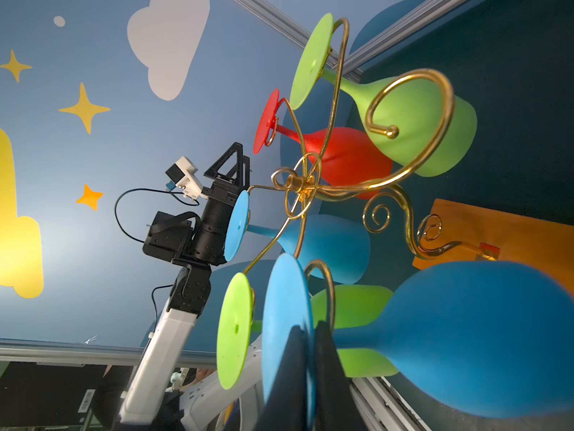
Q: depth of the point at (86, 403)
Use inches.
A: 31.7
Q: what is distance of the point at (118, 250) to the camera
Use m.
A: 0.715
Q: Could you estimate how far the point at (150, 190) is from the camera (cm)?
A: 69.6
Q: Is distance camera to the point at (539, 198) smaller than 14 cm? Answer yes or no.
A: No
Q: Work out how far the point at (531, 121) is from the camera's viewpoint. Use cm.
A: 31.8
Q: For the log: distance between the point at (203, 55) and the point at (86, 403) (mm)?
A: 1016
